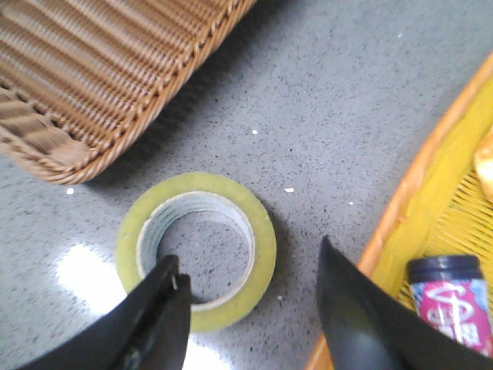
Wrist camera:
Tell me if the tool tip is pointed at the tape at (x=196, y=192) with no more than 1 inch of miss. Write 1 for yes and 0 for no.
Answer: 0
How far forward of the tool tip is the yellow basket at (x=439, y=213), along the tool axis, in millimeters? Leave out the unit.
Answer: 171
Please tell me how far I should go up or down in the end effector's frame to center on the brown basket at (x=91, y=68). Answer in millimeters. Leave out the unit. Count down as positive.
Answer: -41
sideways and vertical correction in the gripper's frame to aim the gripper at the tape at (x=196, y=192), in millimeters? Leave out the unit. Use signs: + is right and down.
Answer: (-39, 36)
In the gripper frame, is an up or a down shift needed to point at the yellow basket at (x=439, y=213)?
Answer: down
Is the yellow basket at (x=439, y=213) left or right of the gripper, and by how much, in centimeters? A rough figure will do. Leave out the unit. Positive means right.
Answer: 15
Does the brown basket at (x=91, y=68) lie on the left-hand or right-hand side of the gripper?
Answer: left
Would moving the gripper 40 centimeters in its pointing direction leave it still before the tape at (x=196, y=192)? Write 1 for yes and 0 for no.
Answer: 0
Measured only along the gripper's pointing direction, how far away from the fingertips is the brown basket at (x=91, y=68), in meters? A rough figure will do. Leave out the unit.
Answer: 0.25
